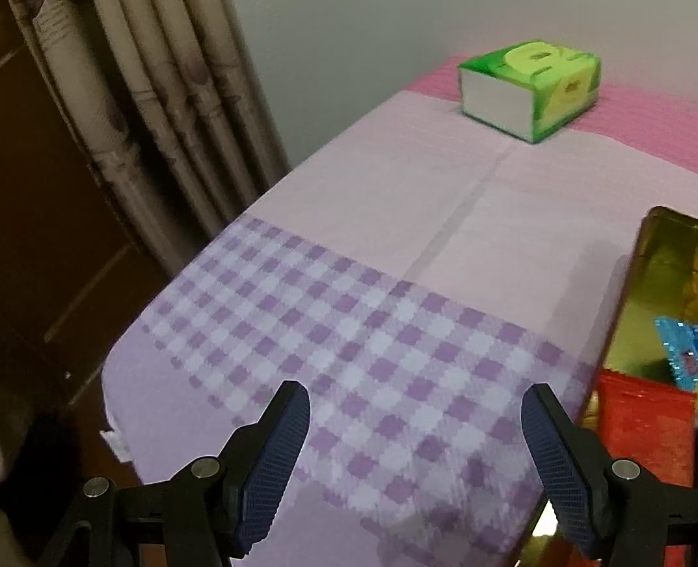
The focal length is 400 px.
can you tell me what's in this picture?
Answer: a black two-fingered gripper is over a surface with a purple checked and pink cover, with a green and white pack at the back, a gold tray of shiny packets on the right and a curtain on the left.
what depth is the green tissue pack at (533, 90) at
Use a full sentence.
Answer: The green tissue pack at (533, 90) has a depth from the camera of 0.293 m.
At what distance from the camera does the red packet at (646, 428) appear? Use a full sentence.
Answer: Judging by eye, the red packet at (646, 428) is 0.131 m from the camera.
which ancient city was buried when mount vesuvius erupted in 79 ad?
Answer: pompeii was buried by the eruption, along with nearby towns like herculaneum.
